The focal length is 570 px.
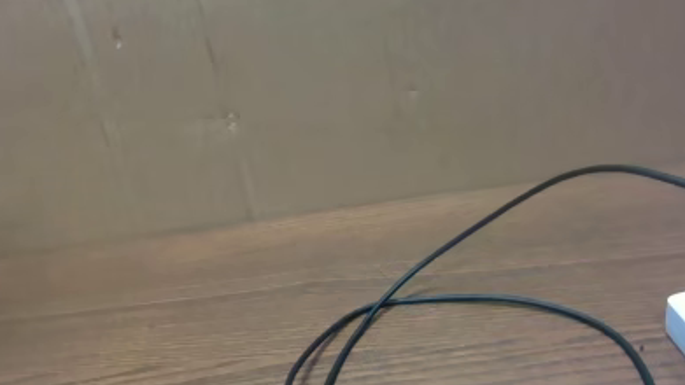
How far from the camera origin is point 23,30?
1.926ft

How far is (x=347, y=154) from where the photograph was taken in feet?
2.044

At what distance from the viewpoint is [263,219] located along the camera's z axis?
651 mm

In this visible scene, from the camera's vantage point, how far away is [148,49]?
59.0 centimetres

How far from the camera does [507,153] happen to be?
0.614 m

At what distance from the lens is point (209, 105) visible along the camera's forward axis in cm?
61.0

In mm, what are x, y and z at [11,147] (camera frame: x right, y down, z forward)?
(-396, -55, 638)

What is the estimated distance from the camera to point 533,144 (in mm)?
609

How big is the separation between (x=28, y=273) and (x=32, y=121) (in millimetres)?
180

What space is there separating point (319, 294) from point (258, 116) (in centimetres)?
22.4

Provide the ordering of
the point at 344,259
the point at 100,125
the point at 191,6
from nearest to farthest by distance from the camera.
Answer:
1. the point at 344,259
2. the point at 191,6
3. the point at 100,125

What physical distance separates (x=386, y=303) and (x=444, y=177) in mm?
211

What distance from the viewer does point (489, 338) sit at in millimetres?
400

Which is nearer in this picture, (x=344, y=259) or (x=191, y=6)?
(x=344, y=259)

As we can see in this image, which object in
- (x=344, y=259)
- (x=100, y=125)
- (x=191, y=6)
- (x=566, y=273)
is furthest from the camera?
(x=100, y=125)

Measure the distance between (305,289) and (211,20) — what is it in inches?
11.43

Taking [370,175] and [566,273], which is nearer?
[566,273]

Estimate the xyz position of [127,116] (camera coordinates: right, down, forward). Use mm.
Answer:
(-241, -86, 618)

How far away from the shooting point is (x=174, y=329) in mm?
468

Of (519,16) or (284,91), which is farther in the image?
(284,91)

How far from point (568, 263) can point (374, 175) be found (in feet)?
0.744

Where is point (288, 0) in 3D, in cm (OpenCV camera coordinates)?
(-5.5, -18.6, 56.7)

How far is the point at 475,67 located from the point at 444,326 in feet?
0.911
